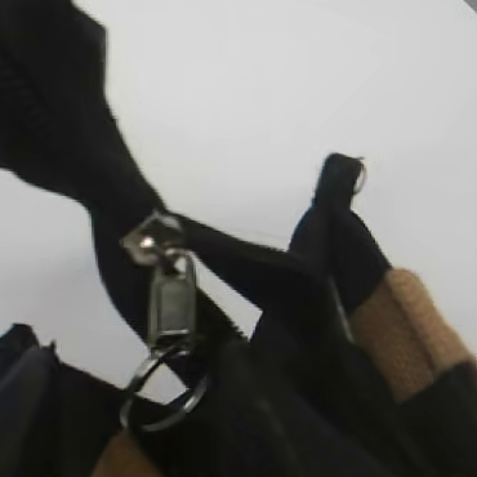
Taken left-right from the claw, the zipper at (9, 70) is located 0.8 inches to the left.
